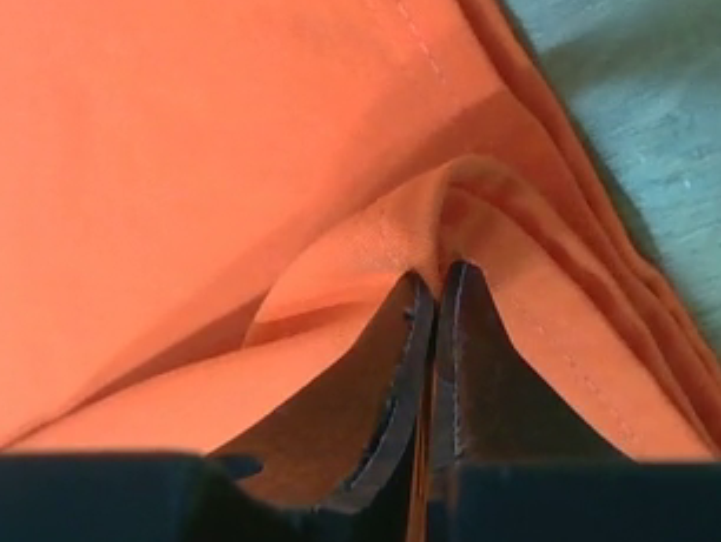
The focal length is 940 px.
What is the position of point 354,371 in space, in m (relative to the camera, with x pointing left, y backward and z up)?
(0.000, -0.101, -0.010)

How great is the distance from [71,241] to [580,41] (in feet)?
0.487

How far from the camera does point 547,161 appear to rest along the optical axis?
0.574ft

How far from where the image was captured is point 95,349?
0.899 feet

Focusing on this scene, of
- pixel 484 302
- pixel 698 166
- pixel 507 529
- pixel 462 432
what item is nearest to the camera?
pixel 507 529

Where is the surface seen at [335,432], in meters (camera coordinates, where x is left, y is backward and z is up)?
(0.002, -0.085, -0.014)

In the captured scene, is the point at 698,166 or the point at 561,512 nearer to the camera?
the point at 561,512

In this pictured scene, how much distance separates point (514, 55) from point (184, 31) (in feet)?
0.236

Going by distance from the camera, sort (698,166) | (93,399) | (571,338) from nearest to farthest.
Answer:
(698,166)
(571,338)
(93,399)

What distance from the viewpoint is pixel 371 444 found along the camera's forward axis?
0.082 m

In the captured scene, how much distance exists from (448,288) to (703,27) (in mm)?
66

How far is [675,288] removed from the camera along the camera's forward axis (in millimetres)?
183

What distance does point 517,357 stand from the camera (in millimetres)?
103

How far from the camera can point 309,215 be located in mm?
210

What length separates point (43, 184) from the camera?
0.243m

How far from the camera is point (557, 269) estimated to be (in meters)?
0.184

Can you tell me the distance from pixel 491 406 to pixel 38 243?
195mm

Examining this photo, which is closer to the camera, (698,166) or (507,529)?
(507,529)

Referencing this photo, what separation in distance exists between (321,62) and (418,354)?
0.096 m

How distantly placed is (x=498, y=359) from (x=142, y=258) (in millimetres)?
158

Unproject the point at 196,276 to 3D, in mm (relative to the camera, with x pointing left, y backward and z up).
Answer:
(40, -239, -1)

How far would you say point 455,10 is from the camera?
166mm

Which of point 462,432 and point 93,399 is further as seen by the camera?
point 93,399
